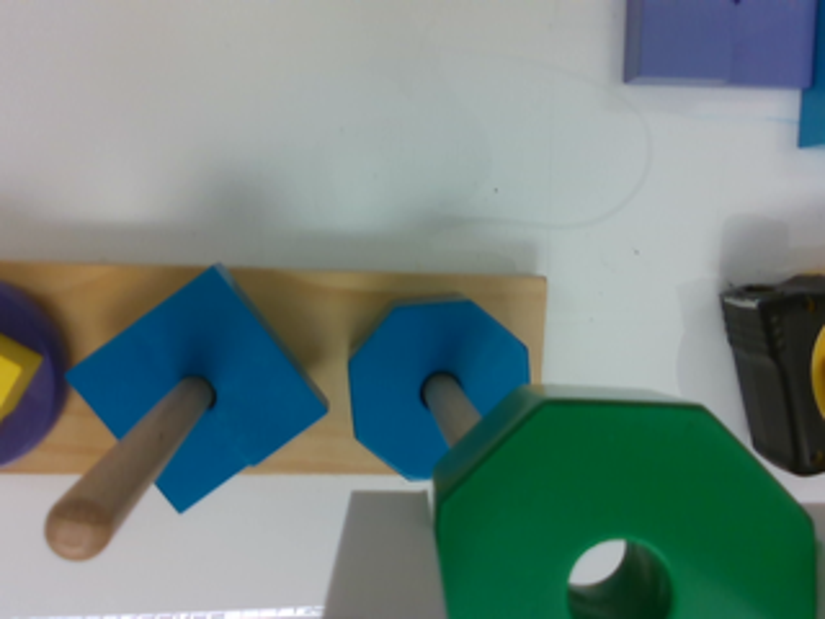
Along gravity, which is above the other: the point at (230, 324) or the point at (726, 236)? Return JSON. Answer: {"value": "point at (230, 324)"}
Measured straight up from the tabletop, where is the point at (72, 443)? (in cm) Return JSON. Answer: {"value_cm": 2.3}
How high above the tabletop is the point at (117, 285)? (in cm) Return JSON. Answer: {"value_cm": 2.1}
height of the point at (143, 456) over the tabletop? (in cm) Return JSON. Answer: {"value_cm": 14.4}
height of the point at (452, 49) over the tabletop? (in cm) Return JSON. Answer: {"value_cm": 0.0}
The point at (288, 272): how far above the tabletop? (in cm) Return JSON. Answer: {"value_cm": 1.8}
